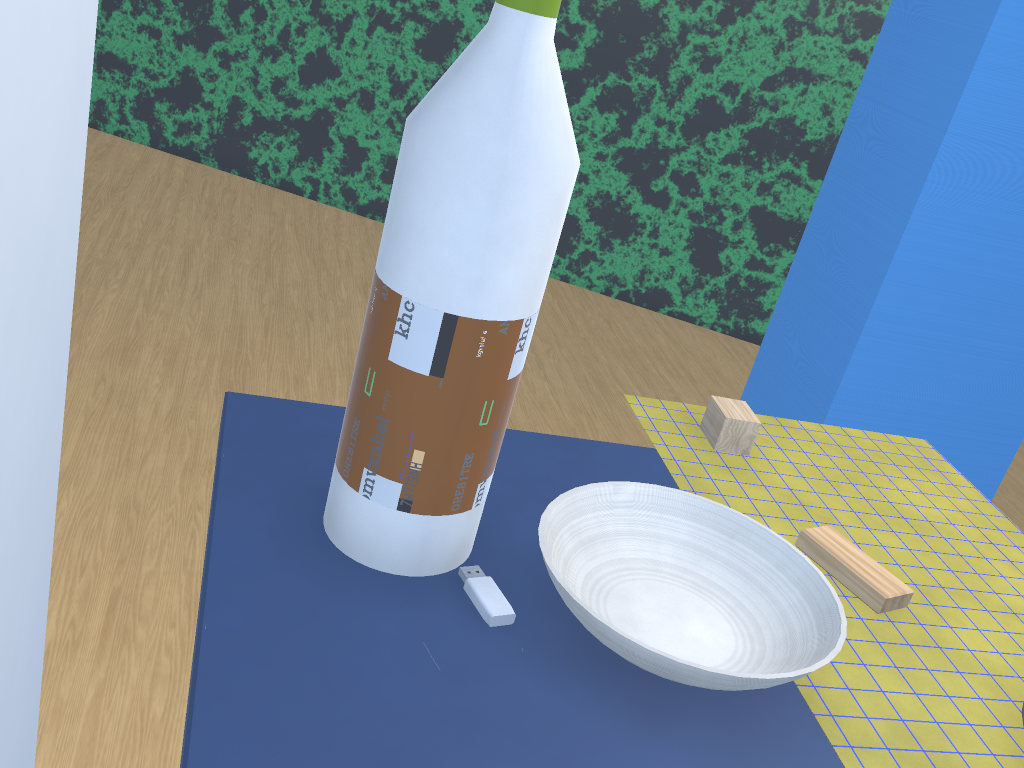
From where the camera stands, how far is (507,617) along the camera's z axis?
1.807ft

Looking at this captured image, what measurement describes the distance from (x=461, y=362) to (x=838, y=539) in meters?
0.327

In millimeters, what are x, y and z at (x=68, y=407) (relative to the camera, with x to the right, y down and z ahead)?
(-880, 47, 2076)

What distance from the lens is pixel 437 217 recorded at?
49.0 centimetres

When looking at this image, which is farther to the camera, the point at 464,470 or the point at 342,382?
the point at 342,382

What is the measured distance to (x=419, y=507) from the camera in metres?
0.552

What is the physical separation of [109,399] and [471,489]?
1.773 metres

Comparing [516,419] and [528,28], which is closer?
[528,28]

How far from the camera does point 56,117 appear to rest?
1.700 ft

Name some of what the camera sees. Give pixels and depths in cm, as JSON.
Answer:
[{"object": "block", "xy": [854, 569], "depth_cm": 67.1}, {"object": "plug", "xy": [486, 597], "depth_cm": 55.8}]

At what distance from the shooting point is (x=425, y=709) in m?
0.482

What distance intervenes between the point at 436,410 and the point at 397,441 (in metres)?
0.028

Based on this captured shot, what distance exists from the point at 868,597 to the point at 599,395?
83.83 inches

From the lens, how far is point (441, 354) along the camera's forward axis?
20.28 inches

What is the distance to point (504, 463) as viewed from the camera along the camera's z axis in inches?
28.07

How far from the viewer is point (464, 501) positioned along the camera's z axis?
563mm

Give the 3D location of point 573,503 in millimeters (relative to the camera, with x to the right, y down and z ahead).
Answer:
(36, 70, 613)

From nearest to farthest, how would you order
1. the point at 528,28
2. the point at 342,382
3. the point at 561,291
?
the point at 528,28, the point at 342,382, the point at 561,291
